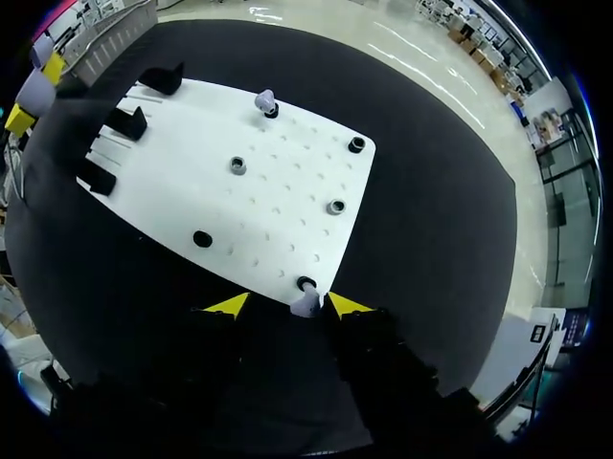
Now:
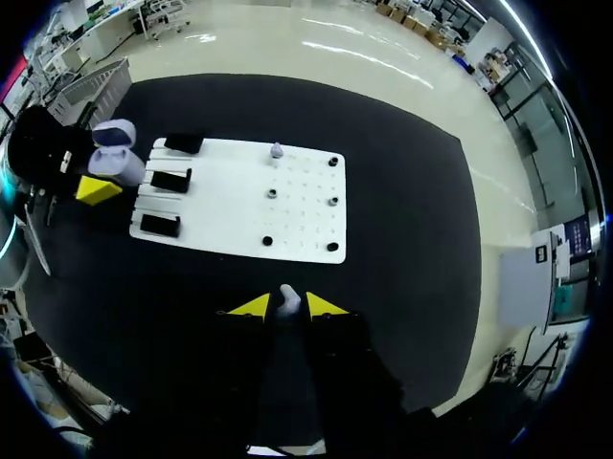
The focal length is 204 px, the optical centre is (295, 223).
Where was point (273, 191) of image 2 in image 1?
[241, 163]
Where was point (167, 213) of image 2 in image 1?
[111, 163]
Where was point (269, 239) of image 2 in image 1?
[207, 238]
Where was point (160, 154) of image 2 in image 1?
[137, 92]
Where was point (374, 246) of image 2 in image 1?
[379, 299]
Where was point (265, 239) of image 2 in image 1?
[200, 236]
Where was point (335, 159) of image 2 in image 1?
[361, 142]
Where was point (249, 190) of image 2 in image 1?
[210, 154]
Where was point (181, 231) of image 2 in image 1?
[115, 190]
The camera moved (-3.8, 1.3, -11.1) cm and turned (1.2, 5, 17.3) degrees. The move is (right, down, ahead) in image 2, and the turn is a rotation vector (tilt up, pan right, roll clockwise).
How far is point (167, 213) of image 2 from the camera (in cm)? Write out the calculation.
Same point in image 1: (111, 163)
Lens distortion: too large to triangulate
Depth by eye ≈ 22.9 cm
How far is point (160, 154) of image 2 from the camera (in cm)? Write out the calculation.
Same point in image 1: (137, 92)
Lens distortion: too large to triangulate
Depth by eye ≈ 24.3 cm
